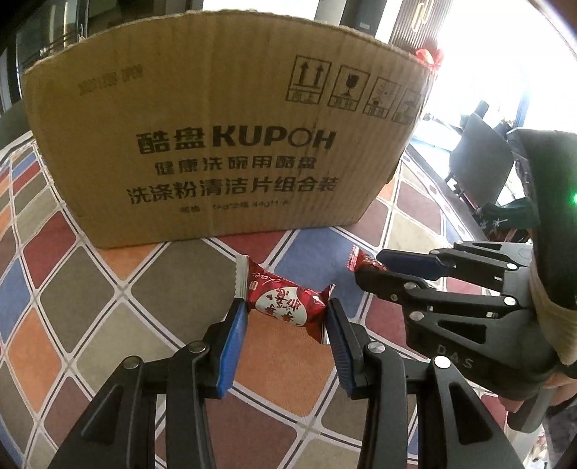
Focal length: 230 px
From the point at [438, 147], how far is the point at [342, 114] (cm)?
=> 332.9 cm
From the point at [454, 282], how far is the point at [272, 312] (cm)?
=> 19.8 cm
From the point at [463, 220], how far is the point at [466, 303] (cm)?
=> 25.6 cm
